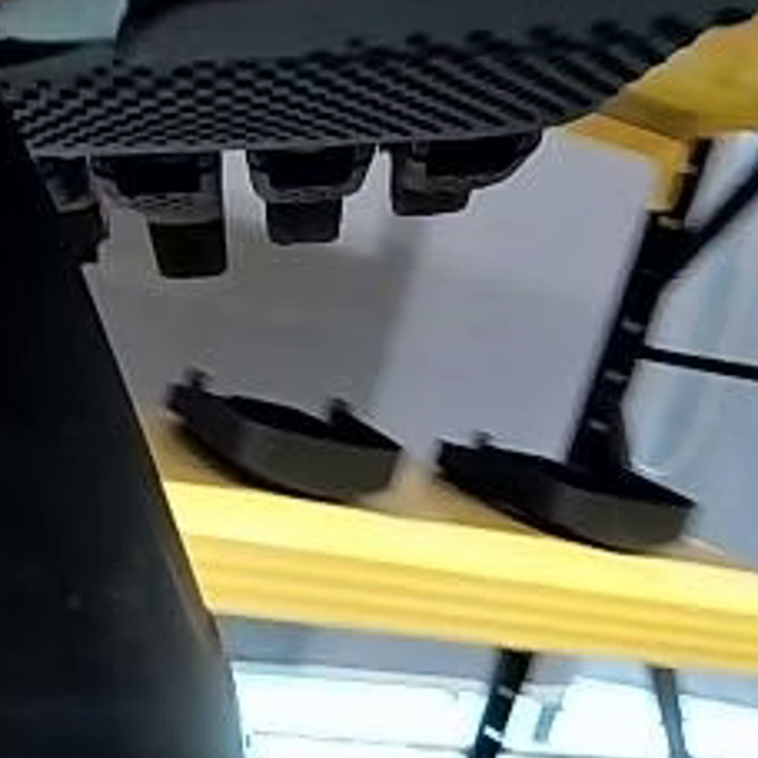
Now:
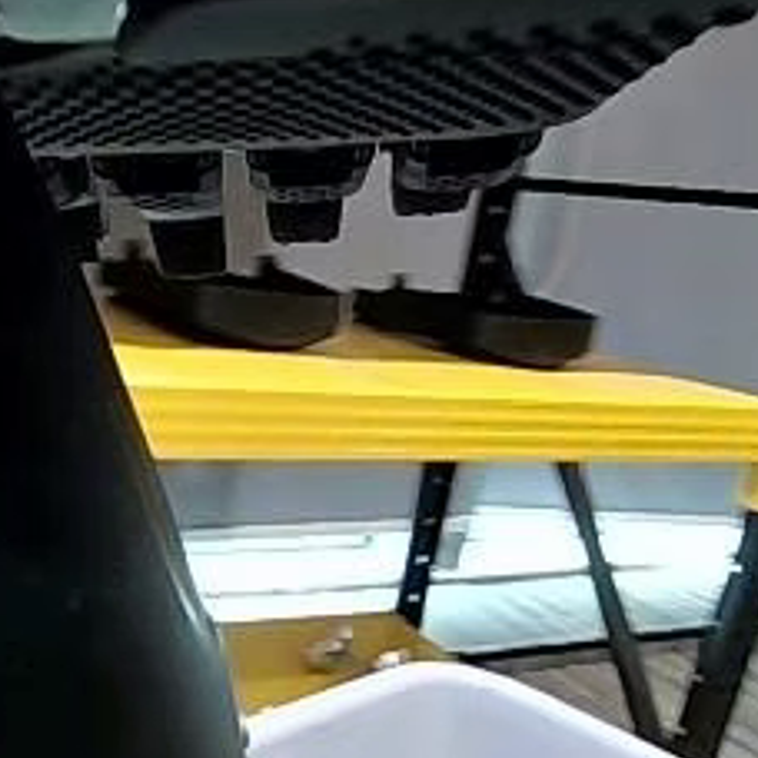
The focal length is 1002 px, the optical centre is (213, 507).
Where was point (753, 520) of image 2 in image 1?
out of view
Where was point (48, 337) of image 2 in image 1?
on the gripper
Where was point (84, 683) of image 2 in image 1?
on the gripper
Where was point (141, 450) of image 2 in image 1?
on the gripper
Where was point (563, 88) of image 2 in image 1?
on the gripper
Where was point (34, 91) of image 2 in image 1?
on the gripper
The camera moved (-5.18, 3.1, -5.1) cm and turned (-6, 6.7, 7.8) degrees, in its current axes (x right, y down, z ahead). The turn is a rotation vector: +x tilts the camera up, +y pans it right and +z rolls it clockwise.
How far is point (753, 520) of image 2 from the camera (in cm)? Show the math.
Match in image 1: out of view, so can't triangulate
Depth ≈ 80.9 cm
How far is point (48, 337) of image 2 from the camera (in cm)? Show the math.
Match in image 1: it moves with the camera, so can't triangulate
Depth ≈ 6.6 cm
